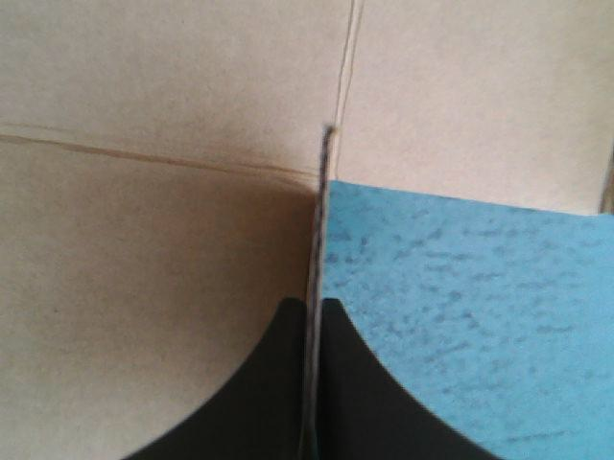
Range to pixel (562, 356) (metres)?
0.186
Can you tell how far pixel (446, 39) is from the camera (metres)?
0.151
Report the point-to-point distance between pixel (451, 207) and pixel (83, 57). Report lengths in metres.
0.123
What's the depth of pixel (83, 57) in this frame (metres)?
0.133
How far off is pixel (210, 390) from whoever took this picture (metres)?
0.159
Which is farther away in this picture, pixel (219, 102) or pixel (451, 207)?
pixel (451, 207)
